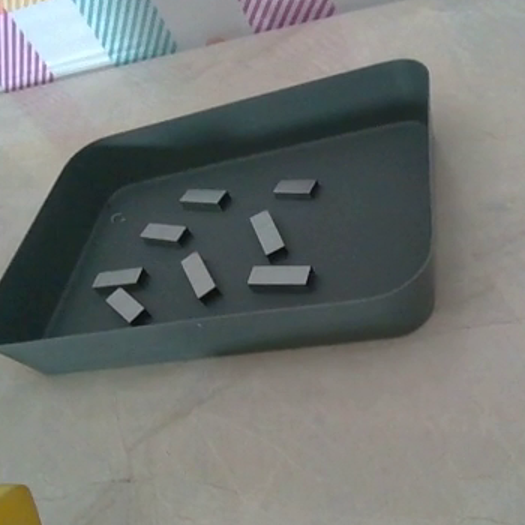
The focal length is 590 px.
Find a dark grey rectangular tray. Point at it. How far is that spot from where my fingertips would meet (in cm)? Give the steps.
Where the fingertips would meet: pixel (329, 513), depth ≈ 9.3 cm
Dark grey rectangular tray: pixel (351, 131), depth ≈ 39.8 cm
Forward = object depth - fingertip depth = 39.8 - 9.3 = 30.5 cm
Right of the fingertips ≈ 2.0 cm
Down from the fingertips ≈ -14.3 cm
Total distance = √(forward² + right² + down²) = √(30.5² + 2.0² + (-14.3)²) = 33.7 cm
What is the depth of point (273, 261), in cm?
34.5
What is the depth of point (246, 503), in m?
0.261
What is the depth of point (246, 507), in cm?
26.0
